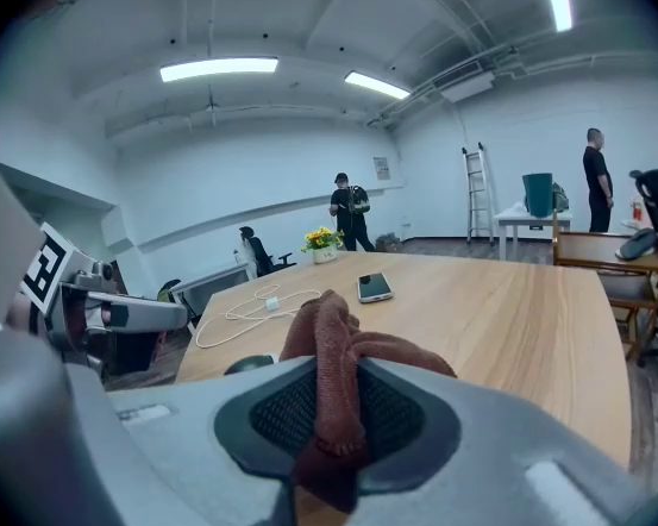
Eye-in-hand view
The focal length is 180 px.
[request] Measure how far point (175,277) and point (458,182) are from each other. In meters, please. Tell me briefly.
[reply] They're about 5.33 metres apart.
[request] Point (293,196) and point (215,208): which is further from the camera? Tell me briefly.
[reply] Point (293,196) is more distant.
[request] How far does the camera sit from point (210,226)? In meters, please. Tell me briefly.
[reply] Approximately 2.49 metres.
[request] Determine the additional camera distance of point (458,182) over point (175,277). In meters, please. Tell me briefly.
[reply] 0.63 metres.
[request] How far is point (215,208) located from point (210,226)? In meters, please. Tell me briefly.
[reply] Somewhere around 0.29 metres.
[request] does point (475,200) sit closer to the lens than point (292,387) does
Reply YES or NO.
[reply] NO
